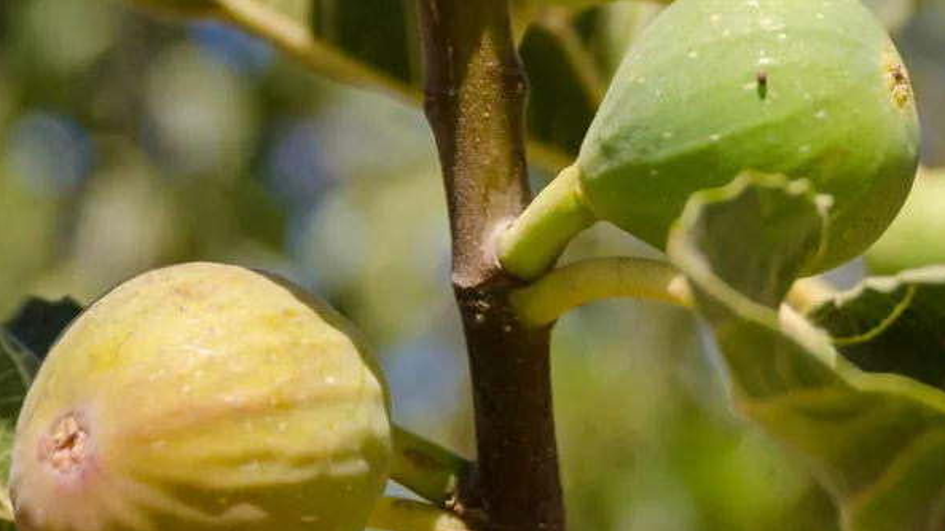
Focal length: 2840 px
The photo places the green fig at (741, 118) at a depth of 32.3 cm.
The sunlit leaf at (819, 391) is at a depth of 30.2 cm.
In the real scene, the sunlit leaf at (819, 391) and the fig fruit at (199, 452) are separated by 7.2 cm, point to point.
